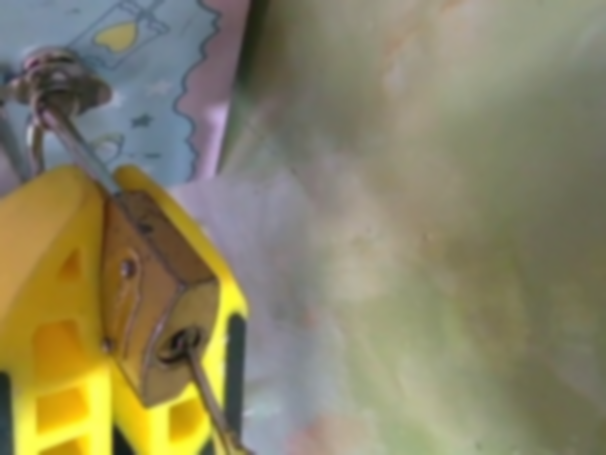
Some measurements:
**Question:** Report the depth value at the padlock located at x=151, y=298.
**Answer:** About 96 millimetres

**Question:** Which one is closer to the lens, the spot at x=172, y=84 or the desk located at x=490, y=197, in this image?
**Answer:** The desk located at x=490, y=197

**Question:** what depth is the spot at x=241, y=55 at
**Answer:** About 165 millimetres

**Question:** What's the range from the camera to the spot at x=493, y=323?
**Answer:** About 90 millimetres

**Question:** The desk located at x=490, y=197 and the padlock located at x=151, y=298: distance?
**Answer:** About 52 millimetres

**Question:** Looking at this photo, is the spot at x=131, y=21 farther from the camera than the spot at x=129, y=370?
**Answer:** Yes

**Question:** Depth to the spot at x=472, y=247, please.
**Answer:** About 90 millimetres

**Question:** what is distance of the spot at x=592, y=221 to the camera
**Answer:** About 70 millimetres

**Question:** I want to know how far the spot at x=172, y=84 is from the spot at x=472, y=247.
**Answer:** About 89 millimetres

